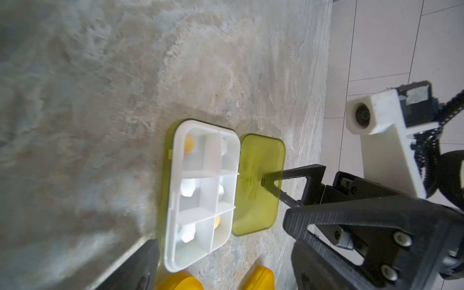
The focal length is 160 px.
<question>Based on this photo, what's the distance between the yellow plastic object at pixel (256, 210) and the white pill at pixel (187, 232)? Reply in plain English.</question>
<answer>It's about 0.098 meters.</answer>
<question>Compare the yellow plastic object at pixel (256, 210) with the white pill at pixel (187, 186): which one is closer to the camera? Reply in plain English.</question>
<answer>Pretty sure it's the white pill.</answer>
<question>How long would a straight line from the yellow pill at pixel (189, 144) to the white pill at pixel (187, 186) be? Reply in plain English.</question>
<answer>Around 0.027 meters, point to point.</answer>
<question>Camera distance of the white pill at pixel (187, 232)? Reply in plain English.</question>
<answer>The depth is 0.118 meters.</answer>
